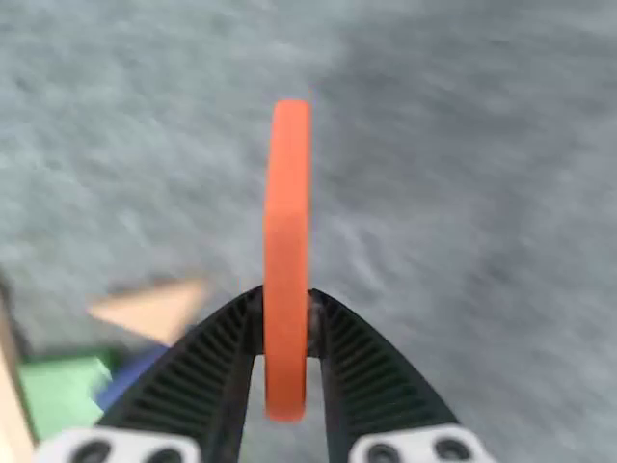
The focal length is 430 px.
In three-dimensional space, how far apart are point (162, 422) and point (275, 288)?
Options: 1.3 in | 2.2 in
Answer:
1.3 in
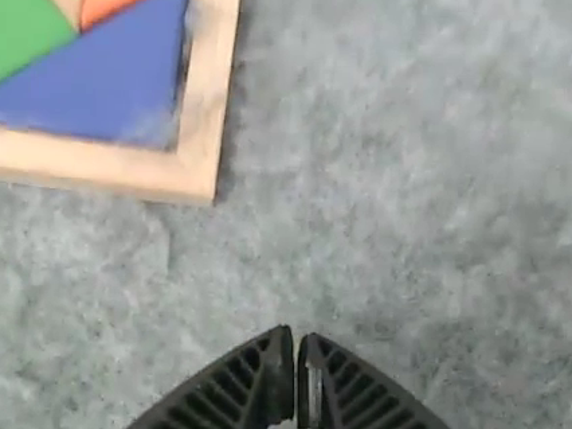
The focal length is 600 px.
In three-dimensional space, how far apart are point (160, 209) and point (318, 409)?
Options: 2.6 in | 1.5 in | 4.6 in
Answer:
2.6 in
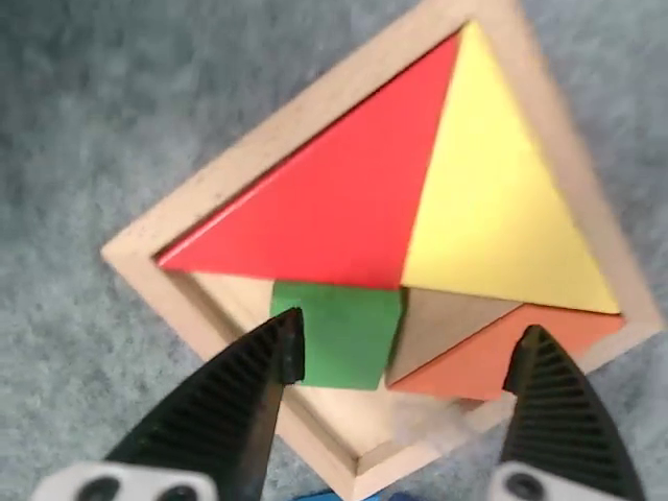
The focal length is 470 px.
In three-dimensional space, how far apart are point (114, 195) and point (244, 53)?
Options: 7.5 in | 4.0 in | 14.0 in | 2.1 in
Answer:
2.1 in
